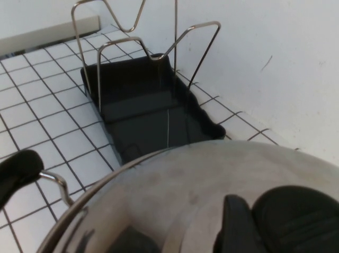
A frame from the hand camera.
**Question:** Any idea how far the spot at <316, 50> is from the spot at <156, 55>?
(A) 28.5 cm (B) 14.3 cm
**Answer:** A

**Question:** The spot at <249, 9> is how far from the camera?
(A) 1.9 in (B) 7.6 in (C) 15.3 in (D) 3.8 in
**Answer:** C

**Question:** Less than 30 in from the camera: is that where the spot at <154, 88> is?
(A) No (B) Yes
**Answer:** B

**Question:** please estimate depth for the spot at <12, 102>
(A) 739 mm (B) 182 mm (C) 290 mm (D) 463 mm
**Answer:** D

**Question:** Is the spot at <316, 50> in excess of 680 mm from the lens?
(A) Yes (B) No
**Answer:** B

